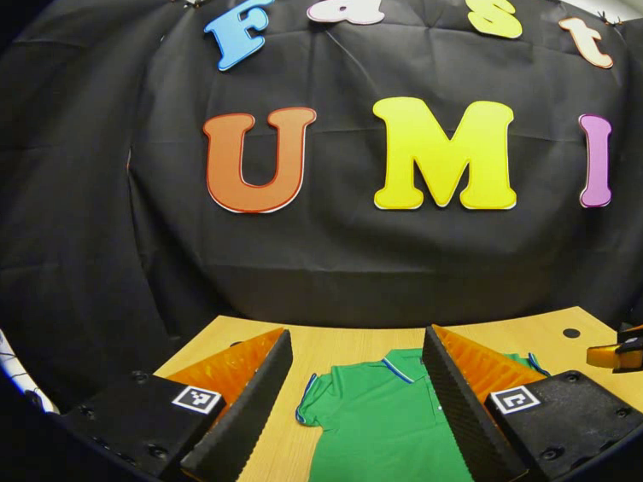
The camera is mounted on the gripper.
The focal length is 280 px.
the spot at pixel (459, 414) camera range: 2.9 in
the spot at pixel (190, 277) camera range: 28.9 in
the spot at pixel (205, 349) camera range: 22.1 in
the spot at pixel (450, 166) camera range: 21.3 in
the spot at pixel (371, 67) camera range: 20.8 in
